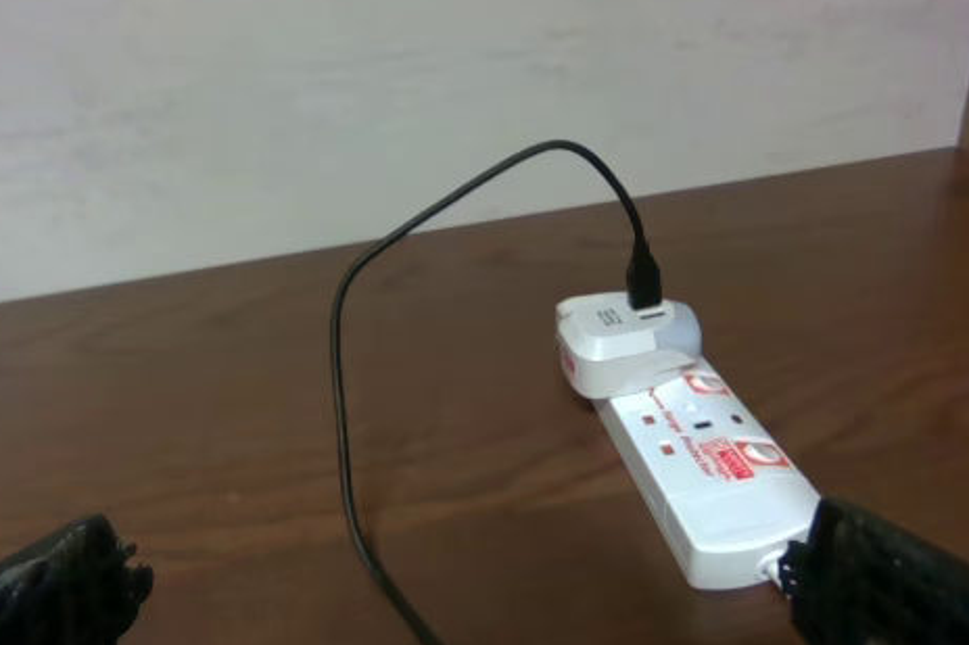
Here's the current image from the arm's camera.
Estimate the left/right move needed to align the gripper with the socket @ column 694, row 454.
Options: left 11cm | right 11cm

right 11cm

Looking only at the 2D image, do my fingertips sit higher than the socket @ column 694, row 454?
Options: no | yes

no

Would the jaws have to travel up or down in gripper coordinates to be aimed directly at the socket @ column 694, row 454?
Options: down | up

down

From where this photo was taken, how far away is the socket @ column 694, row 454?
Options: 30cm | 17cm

30cm

